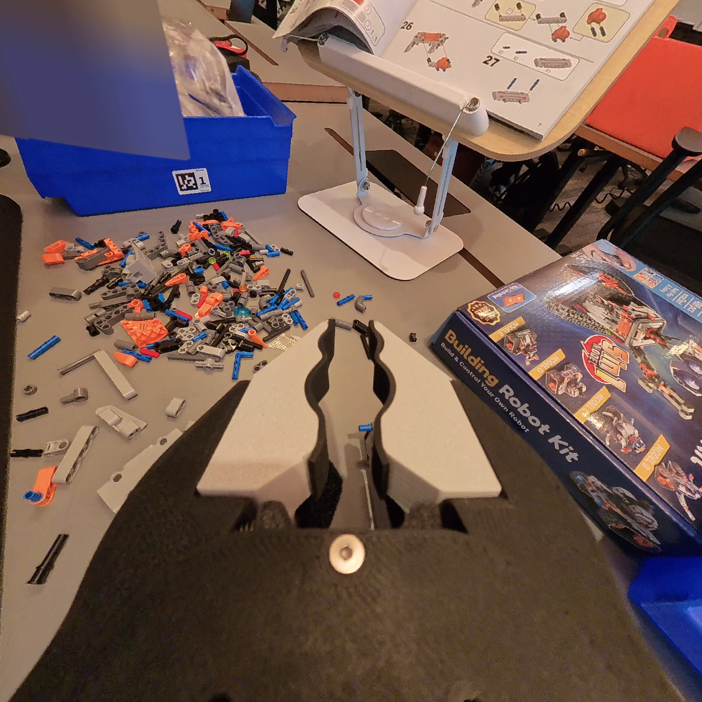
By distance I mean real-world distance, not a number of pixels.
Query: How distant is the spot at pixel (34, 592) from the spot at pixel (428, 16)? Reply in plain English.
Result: It comes to 52.7 centimeters.
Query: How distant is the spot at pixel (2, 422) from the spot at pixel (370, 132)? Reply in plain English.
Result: It comes to 77.8 centimeters.
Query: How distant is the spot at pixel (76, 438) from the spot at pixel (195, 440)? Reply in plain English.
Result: It comes to 20.6 centimeters.
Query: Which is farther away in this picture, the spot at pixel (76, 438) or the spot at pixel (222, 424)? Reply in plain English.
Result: The spot at pixel (76, 438) is deeper.
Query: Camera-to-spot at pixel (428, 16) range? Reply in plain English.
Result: 27.8 centimeters from the camera.
